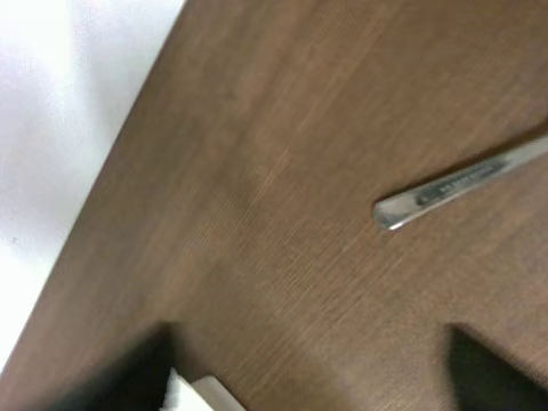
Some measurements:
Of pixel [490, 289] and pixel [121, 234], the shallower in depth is pixel [490, 289].
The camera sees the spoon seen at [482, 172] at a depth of twenty-one centimetres.
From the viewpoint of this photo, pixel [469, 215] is twenty-two centimetres away.
